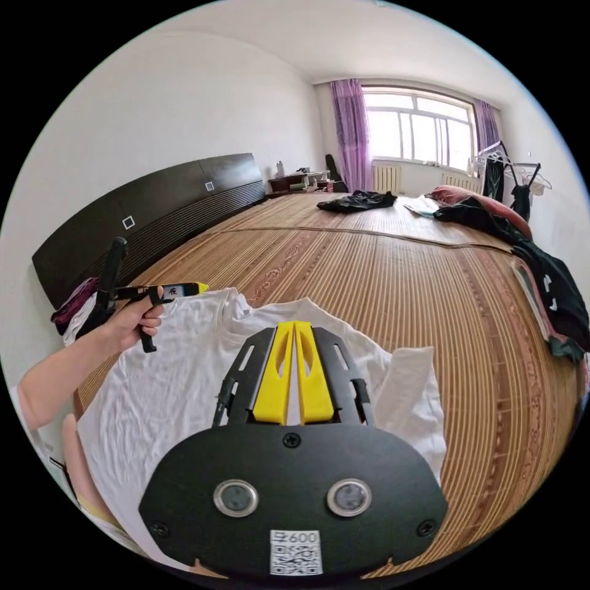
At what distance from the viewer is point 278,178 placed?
1865 mm

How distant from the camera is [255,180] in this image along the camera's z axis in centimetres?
171.7

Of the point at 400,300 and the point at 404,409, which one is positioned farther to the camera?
the point at 400,300

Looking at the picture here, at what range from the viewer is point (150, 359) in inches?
12.92

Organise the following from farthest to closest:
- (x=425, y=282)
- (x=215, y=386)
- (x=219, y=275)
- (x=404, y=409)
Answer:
1. (x=219, y=275)
2. (x=425, y=282)
3. (x=215, y=386)
4. (x=404, y=409)

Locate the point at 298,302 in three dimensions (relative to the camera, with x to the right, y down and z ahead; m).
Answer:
(0.008, -0.004, 0.387)

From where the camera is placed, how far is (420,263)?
41.9cm

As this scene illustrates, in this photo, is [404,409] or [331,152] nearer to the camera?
[404,409]

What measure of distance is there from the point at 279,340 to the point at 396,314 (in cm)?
30.3

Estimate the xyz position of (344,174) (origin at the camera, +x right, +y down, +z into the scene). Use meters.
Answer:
(1.042, -2.726, 2.978)

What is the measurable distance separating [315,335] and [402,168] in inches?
168.75

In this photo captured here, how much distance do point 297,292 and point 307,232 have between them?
39.2cm

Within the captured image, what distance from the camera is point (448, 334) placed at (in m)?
0.250

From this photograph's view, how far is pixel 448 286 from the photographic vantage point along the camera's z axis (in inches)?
13.21

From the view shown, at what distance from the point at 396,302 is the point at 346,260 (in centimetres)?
20.4

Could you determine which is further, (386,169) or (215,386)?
(386,169)

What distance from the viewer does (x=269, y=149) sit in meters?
1.798

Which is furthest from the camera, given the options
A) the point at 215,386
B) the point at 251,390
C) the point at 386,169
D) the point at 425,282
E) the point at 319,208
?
the point at 386,169

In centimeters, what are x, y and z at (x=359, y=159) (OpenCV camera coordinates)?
(133.0, -295.5, 268.1)

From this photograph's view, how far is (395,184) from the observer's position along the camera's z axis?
2735 mm

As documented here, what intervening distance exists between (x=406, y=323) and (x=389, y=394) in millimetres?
147

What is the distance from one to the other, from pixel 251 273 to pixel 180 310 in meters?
0.243

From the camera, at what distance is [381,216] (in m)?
0.738
